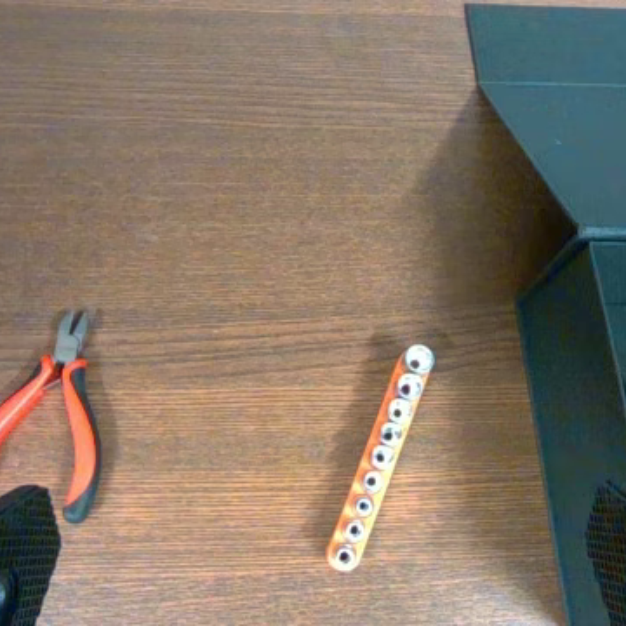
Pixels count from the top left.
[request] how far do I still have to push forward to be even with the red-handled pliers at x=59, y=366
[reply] The red-handled pliers at x=59, y=366: 184 mm.
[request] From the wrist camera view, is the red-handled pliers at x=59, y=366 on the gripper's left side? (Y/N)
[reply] Y
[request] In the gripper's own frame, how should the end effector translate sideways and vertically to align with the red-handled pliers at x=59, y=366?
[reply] Shift 141 mm to the left and 83 mm down.
